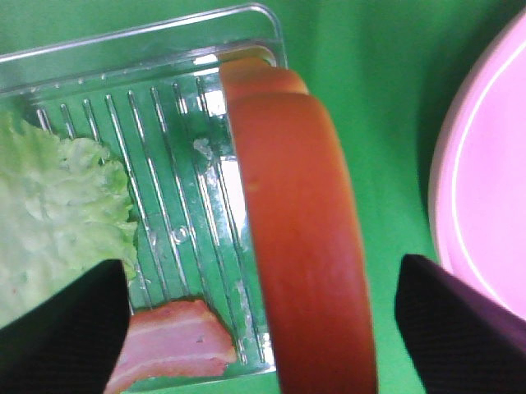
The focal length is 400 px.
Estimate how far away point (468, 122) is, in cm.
17.6
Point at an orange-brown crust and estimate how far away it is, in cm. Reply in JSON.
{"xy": [299, 246], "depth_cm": 6.4}
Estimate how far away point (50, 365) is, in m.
0.078
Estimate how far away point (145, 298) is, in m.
0.225
